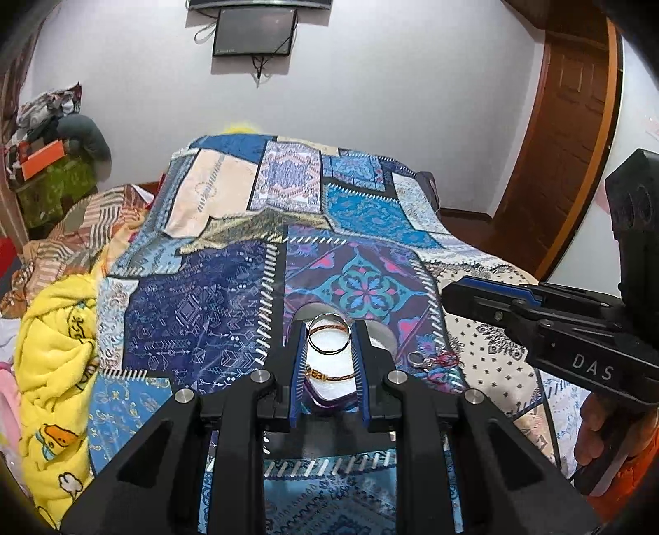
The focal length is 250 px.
What's nearer the camera in this picture, the spot at [435, 411] or the spot at [342, 294]?
the spot at [435, 411]

what is distance of the spot at [210, 107] to the camera
approx. 106.6 centimeters

Hey, which is nearer the camera, the spot at [183, 168] or the spot at [342, 274]?
the spot at [342, 274]

In this picture, how far from the camera is the spot at [469, 381]?
approx. 23.2 centimeters

How much distance separates the camera from the spot at [369, 462]?
approx. 14.9 centimeters

Report the point-to-point distance between the spot at [183, 168] and the spot at [342, 294].
approx. 50.0 centimeters

